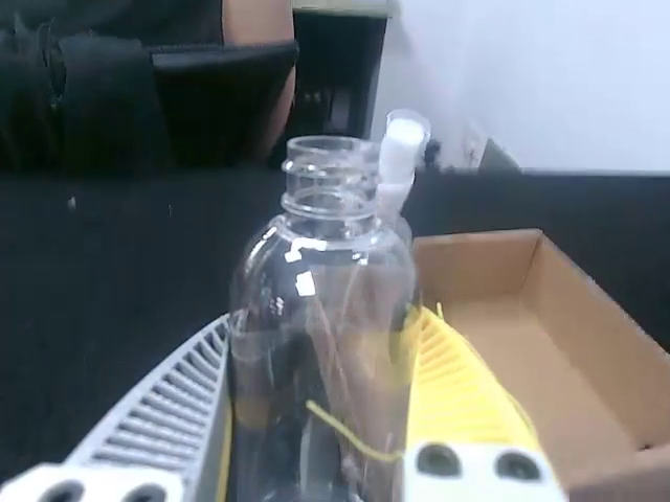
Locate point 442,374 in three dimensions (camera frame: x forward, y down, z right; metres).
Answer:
(0.102, 0.028, 0.025)

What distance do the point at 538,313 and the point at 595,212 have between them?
21.8cm

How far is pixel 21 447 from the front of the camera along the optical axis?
0.784 ft

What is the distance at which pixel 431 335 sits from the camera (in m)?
0.113

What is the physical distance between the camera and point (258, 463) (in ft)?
0.337

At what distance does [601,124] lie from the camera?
3.270ft

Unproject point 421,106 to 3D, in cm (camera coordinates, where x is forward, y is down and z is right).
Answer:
(166.1, -48.3, 34.0)

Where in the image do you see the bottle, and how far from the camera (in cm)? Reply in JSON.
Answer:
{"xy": [319, 315], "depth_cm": 9.2}

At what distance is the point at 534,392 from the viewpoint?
0.284m

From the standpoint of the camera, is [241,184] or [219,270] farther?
[241,184]

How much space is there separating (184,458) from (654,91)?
3.413 ft

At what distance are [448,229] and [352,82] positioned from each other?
1.277 metres

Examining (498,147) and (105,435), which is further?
(498,147)

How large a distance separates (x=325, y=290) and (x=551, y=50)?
1.248 metres

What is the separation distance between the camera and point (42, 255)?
1.231 feet

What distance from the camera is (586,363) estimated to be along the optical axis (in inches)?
11.31

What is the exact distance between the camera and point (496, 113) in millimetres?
1387

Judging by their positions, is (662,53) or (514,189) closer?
(514,189)
